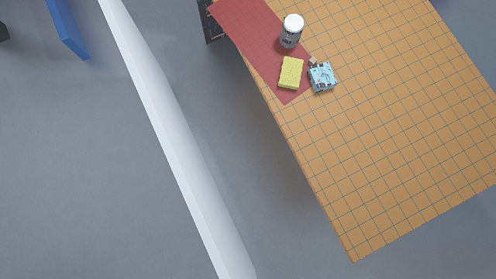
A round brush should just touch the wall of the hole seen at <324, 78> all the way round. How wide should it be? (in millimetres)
38 mm.

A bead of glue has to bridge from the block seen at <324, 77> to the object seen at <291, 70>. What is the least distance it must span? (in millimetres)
21 mm.

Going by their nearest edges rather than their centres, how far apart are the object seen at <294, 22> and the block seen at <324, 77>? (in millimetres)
107 mm.

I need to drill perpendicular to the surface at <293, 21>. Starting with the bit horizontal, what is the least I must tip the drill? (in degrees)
90 degrees.

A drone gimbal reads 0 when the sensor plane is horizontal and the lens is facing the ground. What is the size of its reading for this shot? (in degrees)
13 degrees.

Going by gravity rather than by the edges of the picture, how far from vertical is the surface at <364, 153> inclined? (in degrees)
90 degrees.

